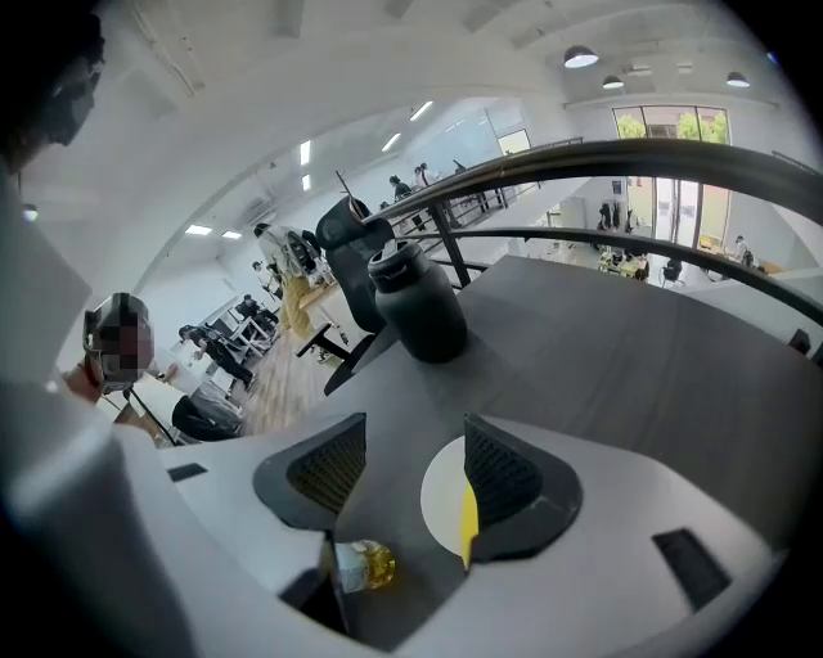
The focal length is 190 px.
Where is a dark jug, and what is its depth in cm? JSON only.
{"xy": [416, 298], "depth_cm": 33.5}
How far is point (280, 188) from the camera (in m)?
3.97
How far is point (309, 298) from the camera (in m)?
1.61
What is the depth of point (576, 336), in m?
0.29
